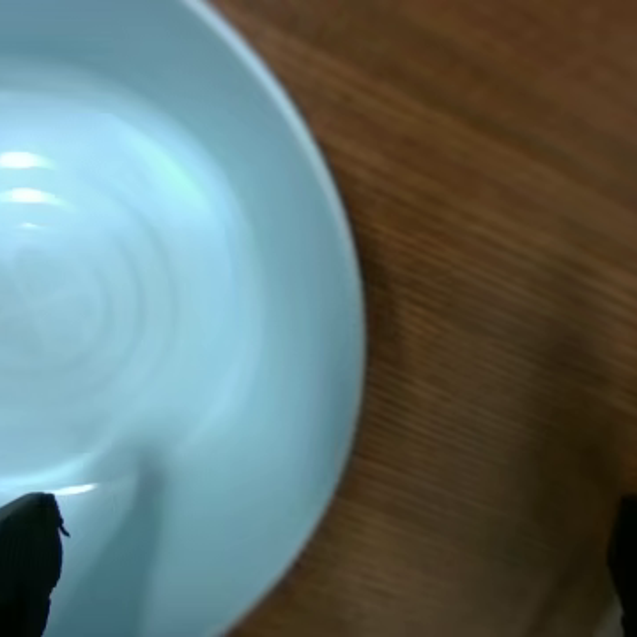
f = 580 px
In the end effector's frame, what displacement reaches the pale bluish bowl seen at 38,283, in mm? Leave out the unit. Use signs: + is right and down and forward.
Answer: (-61, -27, +38)
